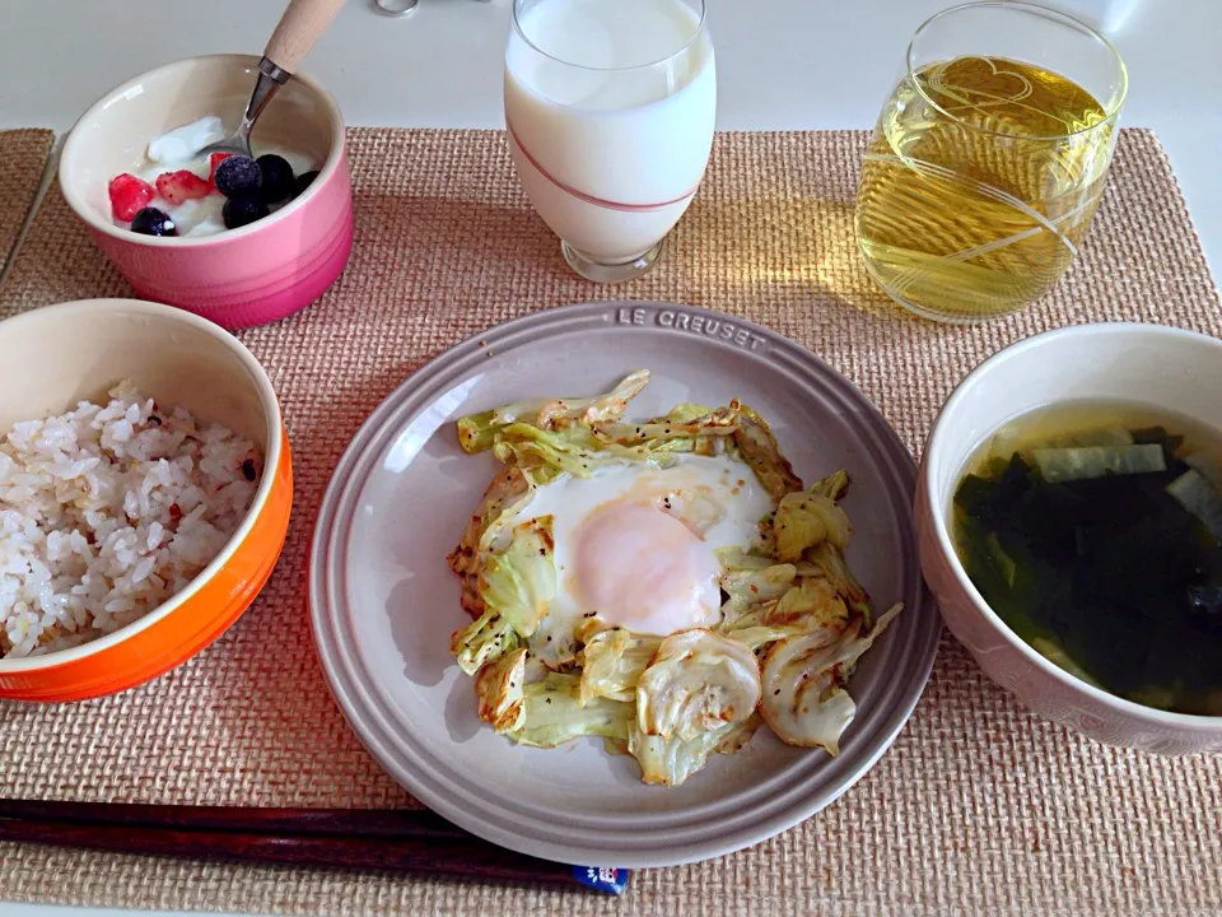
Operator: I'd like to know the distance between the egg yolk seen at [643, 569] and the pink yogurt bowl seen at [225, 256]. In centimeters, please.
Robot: 18.4 cm
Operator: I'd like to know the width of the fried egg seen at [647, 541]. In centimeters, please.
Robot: 7.0 cm
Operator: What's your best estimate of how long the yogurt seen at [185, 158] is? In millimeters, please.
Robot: 76 mm
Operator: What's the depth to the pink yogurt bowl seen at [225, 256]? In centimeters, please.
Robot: 52.4 cm
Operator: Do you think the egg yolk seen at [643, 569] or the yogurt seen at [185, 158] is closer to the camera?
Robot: the egg yolk
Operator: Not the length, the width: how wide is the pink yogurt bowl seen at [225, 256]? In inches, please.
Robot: 4.2 in
